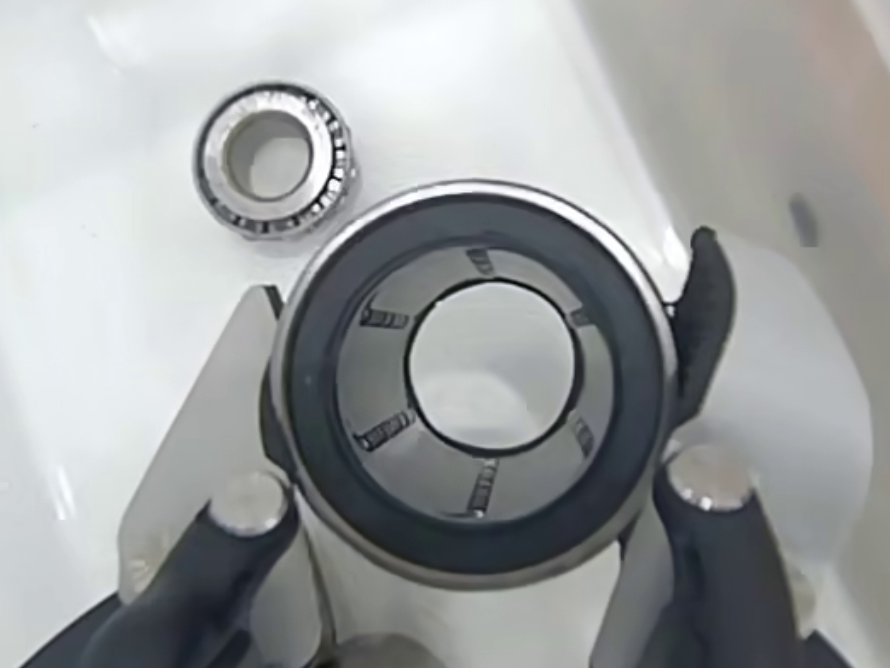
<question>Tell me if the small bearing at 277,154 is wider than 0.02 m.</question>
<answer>yes</answer>
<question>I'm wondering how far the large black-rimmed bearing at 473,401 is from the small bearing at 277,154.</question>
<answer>0.076 m</answer>
